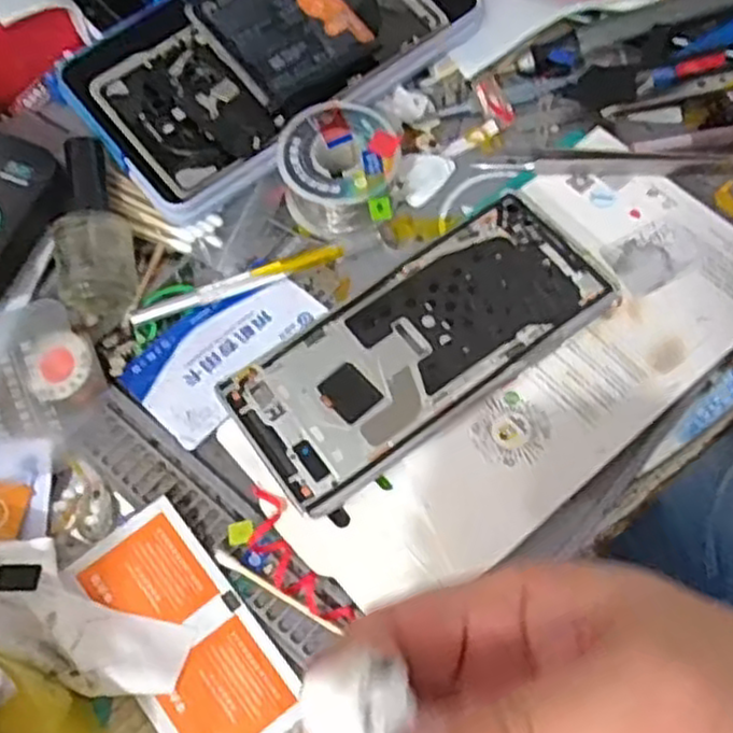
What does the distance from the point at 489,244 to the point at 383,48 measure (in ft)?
0.376

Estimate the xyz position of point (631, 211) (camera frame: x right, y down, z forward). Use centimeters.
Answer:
(12.1, -7.1, 35.5)

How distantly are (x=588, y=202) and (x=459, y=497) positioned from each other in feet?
0.505

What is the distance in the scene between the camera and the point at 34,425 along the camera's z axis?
1.048 ft

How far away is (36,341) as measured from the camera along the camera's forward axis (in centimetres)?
32.6

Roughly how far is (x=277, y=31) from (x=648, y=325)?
218mm

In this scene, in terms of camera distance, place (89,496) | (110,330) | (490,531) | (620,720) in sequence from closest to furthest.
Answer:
1. (620,720)
2. (490,531)
3. (89,496)
4. (110,330)

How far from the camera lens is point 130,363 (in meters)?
0.349

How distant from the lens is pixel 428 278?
13.42 inches

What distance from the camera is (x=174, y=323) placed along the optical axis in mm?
357

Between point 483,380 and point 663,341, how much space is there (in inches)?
3.09

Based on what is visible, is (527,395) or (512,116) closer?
(527,395)

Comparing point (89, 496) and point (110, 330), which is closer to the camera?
point (89, 496)

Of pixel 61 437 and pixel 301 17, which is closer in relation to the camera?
pixel 61 437

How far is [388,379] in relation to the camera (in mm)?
320

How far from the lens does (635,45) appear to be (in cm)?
38.4

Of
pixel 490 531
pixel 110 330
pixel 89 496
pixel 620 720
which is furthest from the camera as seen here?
pixel 110 330

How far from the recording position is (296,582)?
29.9 centimetres

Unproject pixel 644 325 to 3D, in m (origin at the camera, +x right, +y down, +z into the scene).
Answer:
(0.118, -0.017, 0.327)

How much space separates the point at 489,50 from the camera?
39.6 centimetres

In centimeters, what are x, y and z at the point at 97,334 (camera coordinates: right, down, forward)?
(-12.2, -1.4, 35.9)

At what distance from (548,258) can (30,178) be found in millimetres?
230

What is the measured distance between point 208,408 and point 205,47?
0.172m
